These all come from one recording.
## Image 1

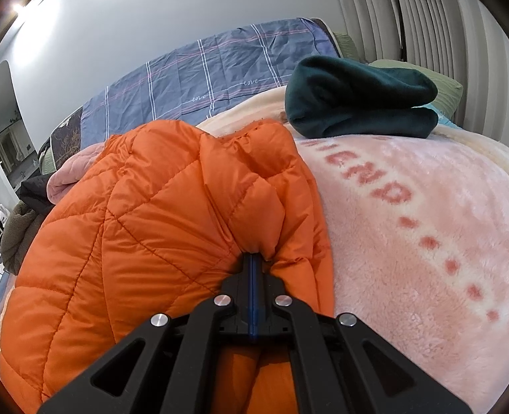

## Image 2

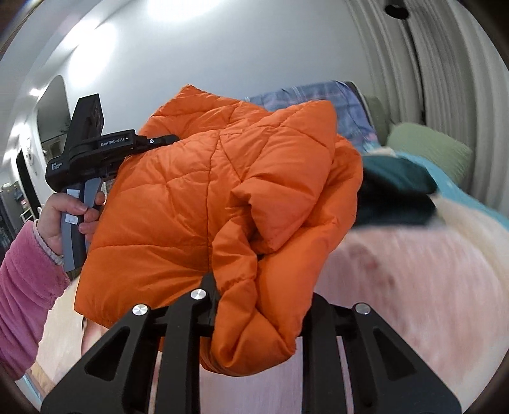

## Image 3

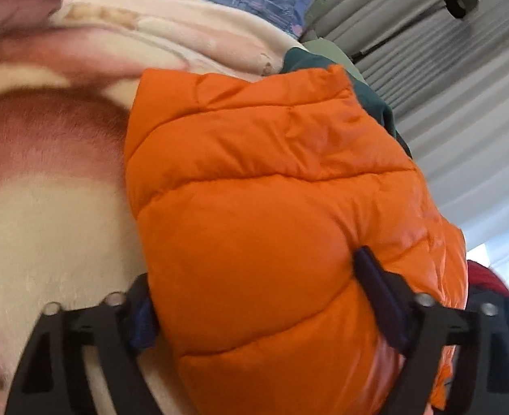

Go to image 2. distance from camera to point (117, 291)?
Approximately 9.8 cm.
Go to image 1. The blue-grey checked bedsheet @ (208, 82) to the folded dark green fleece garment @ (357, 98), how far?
Approximately 83.2 cm.
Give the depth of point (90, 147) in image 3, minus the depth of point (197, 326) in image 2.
4.0 cm.
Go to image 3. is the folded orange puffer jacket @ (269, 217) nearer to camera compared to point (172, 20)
Yes.
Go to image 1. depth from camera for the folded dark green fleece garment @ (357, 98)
Approximately 22.8 cm.
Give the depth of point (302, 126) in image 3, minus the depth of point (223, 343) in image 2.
4.7 cm.
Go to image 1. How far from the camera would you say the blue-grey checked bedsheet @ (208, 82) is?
Approximately 83.3 cm.
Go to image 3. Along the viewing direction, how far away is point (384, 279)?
Approximately 8.6 cm.
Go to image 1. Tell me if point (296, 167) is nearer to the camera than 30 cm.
Yes.
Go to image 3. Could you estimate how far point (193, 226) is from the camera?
Approximately 8.6 cm.
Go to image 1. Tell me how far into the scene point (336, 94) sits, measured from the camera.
Approximately 23.1 cm.
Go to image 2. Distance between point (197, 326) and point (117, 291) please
Approximately 7.4 cm.
